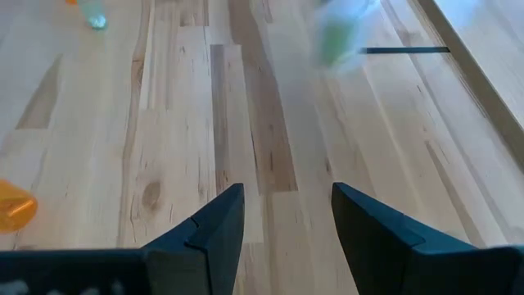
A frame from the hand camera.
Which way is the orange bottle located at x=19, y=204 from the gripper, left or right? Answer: Left.
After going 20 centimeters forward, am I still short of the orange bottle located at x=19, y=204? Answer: No.
